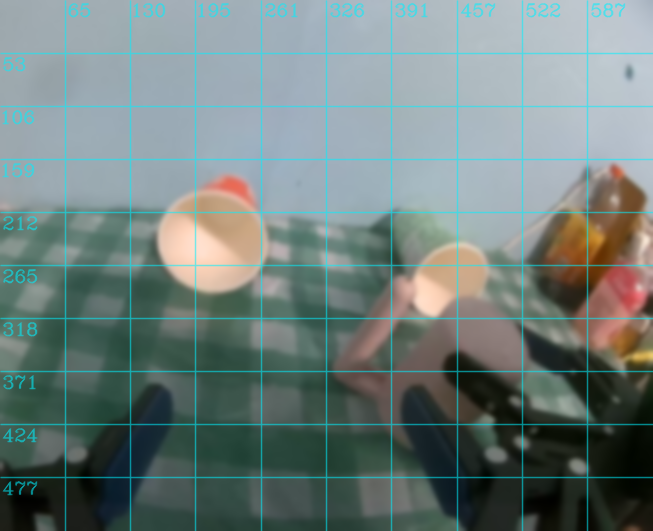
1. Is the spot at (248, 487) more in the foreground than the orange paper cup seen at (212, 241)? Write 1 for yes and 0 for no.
1
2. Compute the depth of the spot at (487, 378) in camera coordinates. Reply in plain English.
It's about 14.2 centimetres away.
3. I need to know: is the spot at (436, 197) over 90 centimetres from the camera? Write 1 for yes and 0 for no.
0
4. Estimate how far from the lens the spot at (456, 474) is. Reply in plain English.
Around 6.6 centimetres.
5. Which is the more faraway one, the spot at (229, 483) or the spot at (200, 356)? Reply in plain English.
I'd go with the spot at (200, 356).
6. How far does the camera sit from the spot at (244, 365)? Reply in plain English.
The camera is 21.8 centimetres from the spot at (244, 365).
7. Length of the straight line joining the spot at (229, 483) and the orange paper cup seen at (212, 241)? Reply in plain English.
~20.3 centimetres
